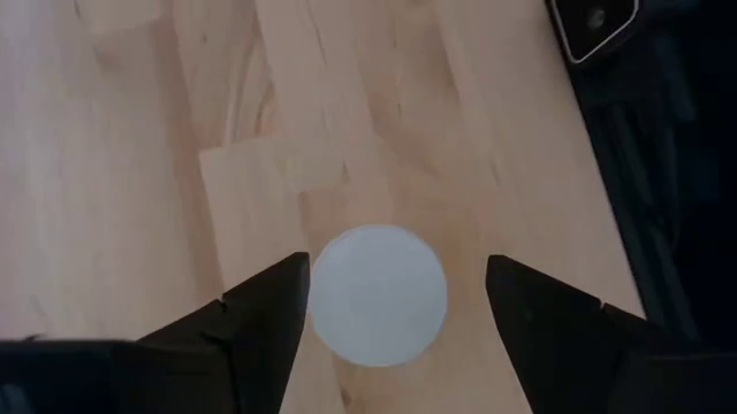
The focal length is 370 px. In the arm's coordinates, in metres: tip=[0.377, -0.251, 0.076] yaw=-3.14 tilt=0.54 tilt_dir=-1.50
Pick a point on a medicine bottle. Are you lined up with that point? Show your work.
Medicine bottle: pixel (378, 294)
Going straight down, the gripper lands at: (403, 276)
Error right in the picture ≈ -0.008 m
Error up in the picture ≈ -0.006 m
Picture right, in the arm's axes = (cos(yaw), sin(yaw)) = (cos(-3.14), sin(-3.14)) = (-1.000, -0.002)
Picture up, in the arm's axes = (-sin(yaw), cos(yaw)) = (0.002, -1.000)
Move = error right × picture right + error up × picture up = -0.008 × (-1.000, -0.002) + (-0.006) × (0.002, -1.000) = (0.008, 0.006) m
Target = tip + move = (0.377, -0.251) + (0.008, 0.006) = (0.385, -0.245) m
Distance to move = √(0.008² + 0.006²) = 0.010 m
Lined up (within 0.02 m)? 0.010 < 0.02, so yes
